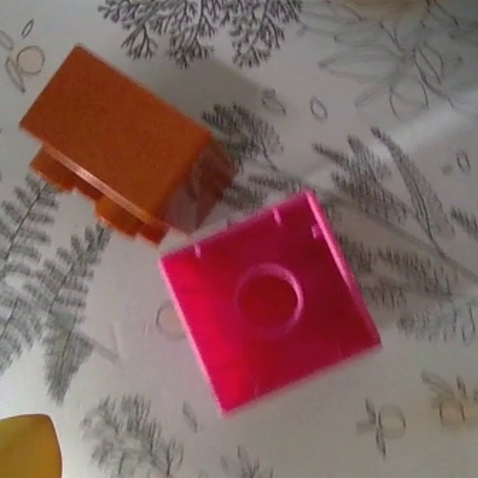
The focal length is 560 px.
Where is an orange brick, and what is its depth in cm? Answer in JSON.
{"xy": [115, 141], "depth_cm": 9.9}
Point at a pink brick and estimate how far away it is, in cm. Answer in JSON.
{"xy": [269, 300], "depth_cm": 10.3}
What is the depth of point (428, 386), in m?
0.119
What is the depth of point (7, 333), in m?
0.129
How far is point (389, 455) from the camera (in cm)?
11.8
